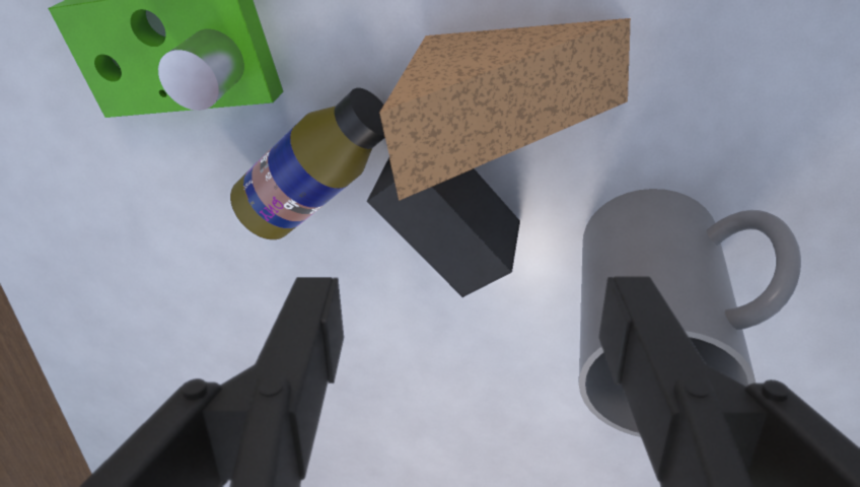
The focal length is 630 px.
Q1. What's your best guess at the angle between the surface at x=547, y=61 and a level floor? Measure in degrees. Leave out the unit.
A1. 41

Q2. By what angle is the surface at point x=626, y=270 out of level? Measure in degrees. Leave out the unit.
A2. 90

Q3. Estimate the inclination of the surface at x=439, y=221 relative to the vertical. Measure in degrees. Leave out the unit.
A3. 90

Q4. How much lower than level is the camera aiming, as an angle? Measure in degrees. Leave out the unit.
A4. 50

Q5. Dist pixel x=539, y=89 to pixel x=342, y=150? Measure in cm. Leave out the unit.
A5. 10.7

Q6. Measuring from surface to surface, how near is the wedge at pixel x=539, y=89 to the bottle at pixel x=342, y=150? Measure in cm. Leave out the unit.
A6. 2.1

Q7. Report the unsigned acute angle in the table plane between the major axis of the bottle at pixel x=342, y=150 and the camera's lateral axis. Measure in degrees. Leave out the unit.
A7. 44

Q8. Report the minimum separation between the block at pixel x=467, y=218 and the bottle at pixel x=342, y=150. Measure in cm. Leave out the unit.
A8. 0.9

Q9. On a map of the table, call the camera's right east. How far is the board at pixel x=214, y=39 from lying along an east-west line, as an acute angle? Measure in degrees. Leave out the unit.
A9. 10

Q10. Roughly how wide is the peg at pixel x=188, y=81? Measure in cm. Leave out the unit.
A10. 3.2

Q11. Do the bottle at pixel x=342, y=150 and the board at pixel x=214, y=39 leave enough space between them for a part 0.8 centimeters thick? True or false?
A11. true

